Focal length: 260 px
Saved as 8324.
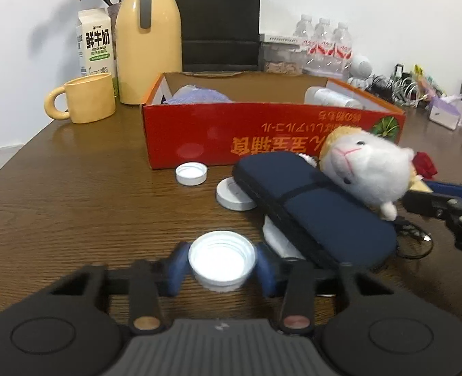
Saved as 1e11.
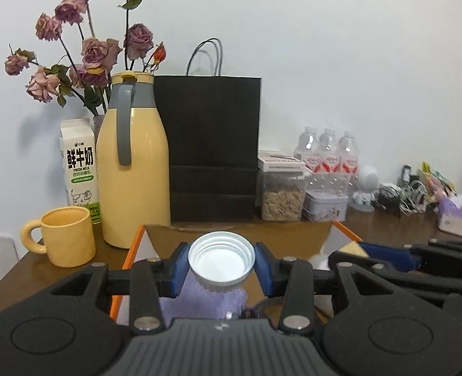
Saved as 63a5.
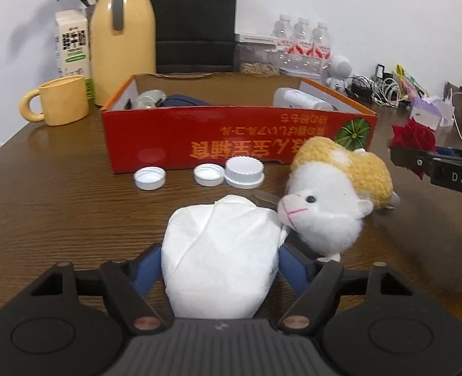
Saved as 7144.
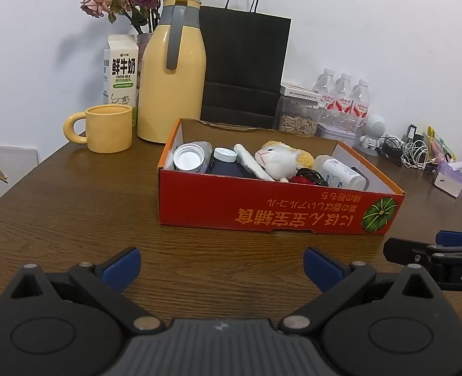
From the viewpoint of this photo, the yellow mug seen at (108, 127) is 416mm away.
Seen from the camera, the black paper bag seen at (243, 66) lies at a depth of 584mm.
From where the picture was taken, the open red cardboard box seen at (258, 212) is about 283mm away.
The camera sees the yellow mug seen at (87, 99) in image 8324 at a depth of 377mm.
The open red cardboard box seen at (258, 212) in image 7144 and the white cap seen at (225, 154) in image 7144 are 87mm apart.
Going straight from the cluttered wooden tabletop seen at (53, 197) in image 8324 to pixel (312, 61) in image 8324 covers 717mm.
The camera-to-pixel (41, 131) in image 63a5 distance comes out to 357mm.
